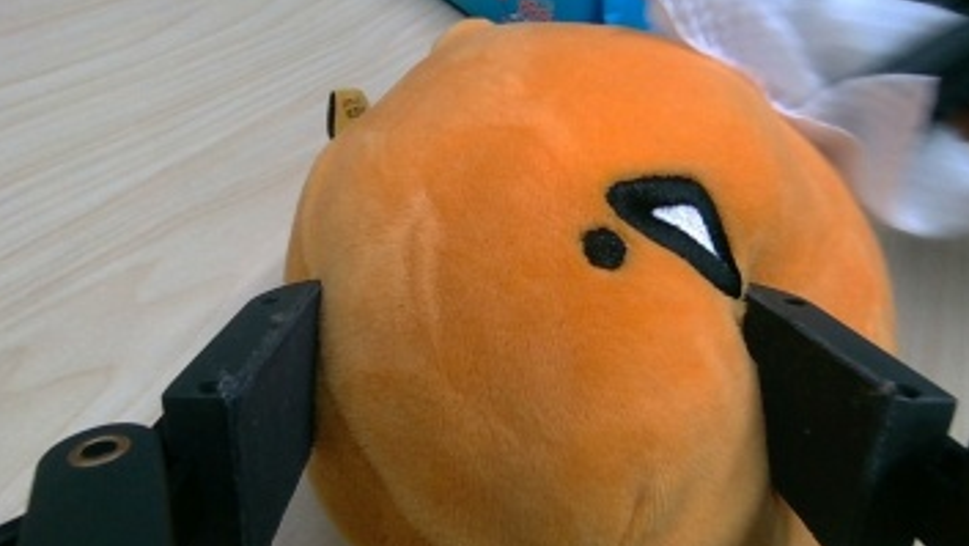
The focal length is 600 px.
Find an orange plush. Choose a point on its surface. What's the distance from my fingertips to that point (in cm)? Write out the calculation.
Where the fingertips would meet: pixel (523, 314), depth: about 11.2 cm
Orange plush: pixel (569, 190), depth: about 7.9 cm
Ahead = object depth - fingertip depth = 7.9 - 11.2 = -3.3 cm
Right of the fingertips: about 0.3 cm
Down from the fingertips: about -1.8 cm
Distance = sqrt(ahead^2 + right^2 + down^2) = sqrt((-3.3)^2 + 0.3^2 + (-1.8)^2) = 3.8 cm
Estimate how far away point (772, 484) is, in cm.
8.0
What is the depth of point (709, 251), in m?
0.082
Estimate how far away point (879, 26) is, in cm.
12.7
